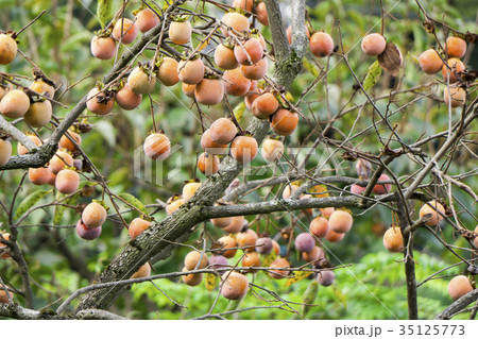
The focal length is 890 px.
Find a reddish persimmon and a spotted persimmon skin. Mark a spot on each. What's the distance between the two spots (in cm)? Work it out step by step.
Reddish persimmon: pixel (236, 82), depth ≈ 148.7 cm
Spotted persimmon skin: pixel (141, 81), depth ≈ 140.2 cm
Offset across the image ≈ 14.8 cm
Depth offset = 148.7 − 140.2 = 8.5 cm
Total distance = √(offset across the image² + depth offset²) = √(14.8² + 8.5²) = 17.1 cm
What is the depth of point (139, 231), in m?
1.588
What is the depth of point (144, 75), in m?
1.403
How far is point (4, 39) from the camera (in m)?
1.422
